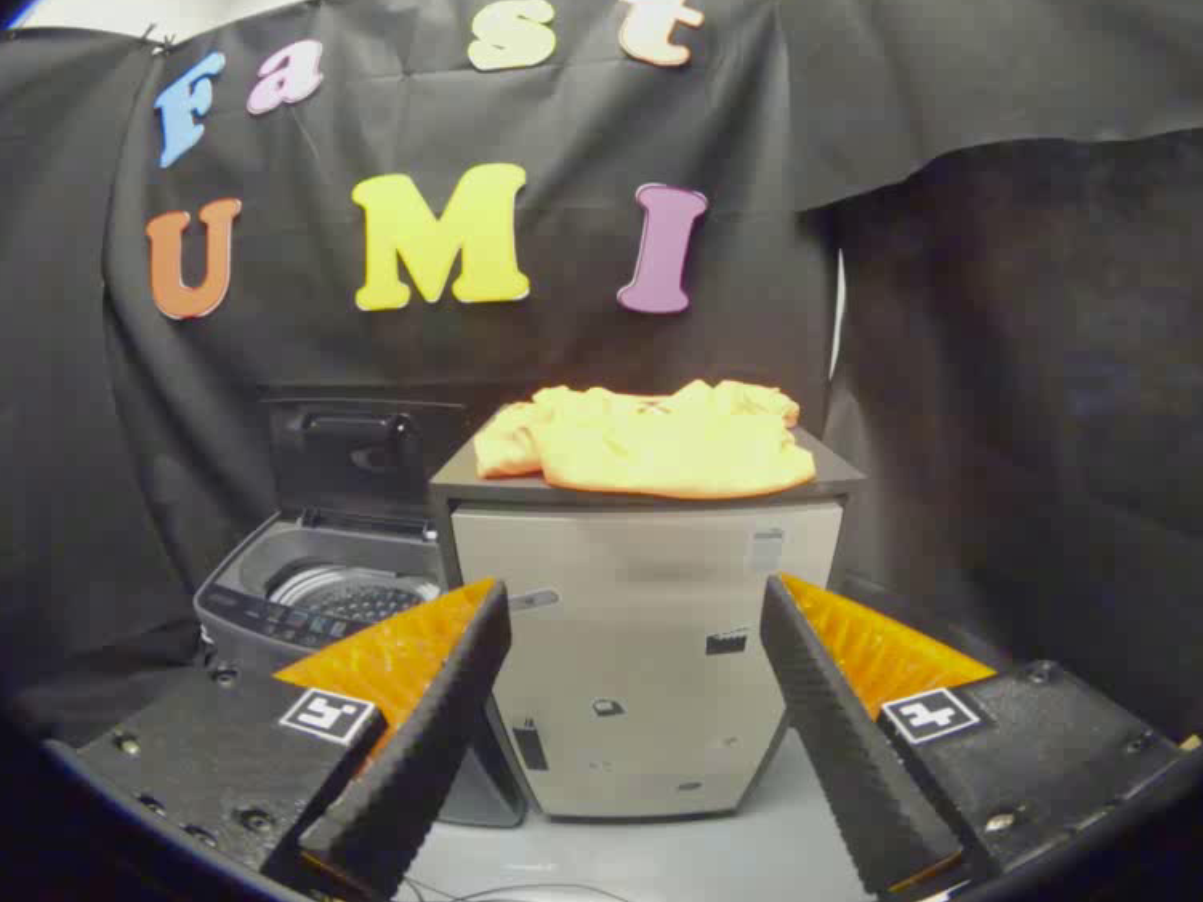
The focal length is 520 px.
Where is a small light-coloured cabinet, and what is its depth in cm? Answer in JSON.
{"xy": [646, 667], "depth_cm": 40.8}
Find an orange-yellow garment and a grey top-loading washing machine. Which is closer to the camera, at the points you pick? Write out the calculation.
Orange-yellow garment: pixel (652, 436), depth: about 47.4 cm
Grey top-loading washing machine: pixel (308, 593), depth: about 57.9 cm
Comparison: 47.4 < 57.9
Closer: orange-yellow garment
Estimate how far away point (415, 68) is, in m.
0.831
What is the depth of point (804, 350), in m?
1.007
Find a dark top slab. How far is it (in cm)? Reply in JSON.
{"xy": [822, 481], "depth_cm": 40.7}
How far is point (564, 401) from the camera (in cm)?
57.6
